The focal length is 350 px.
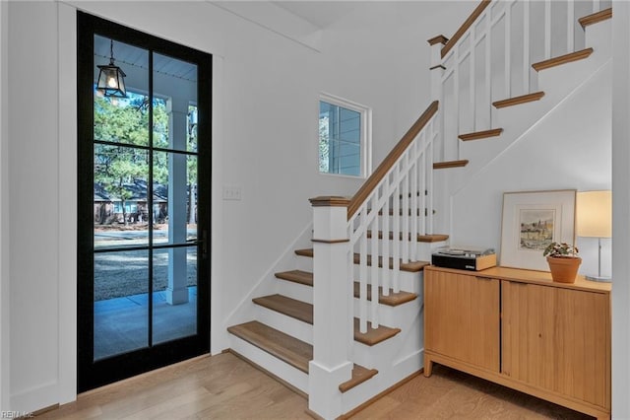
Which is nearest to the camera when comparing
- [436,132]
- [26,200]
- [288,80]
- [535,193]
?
[26,200]

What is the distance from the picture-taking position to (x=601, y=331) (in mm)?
1647

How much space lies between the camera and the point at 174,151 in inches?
96.9

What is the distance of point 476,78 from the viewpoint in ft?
10.6

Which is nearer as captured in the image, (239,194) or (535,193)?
(535,193)

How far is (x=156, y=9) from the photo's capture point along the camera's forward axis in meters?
2.32

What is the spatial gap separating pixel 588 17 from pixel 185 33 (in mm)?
2506

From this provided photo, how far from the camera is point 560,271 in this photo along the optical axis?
1.81 metres

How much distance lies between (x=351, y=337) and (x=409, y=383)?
622mm

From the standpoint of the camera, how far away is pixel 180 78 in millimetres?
2496

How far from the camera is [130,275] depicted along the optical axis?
227cm

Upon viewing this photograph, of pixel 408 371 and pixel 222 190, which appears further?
pixel 222 190

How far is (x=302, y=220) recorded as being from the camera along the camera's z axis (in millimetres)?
3234

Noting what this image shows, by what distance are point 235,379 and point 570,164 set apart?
2442mm

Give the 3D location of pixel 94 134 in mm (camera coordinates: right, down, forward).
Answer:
(-1330, -453, 2107)

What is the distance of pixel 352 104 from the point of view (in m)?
3.69

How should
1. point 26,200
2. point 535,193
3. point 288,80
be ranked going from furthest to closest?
point 288,80, point 535,193, point 26,200

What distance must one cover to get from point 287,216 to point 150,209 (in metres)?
1.15

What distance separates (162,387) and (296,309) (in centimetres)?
97

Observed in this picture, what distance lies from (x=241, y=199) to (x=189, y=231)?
1.53 feet

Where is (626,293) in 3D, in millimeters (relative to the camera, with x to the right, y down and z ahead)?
(506, 135, 569)

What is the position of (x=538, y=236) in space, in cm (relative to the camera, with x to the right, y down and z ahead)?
(137, 16, 214)

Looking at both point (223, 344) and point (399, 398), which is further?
point (223, 344)
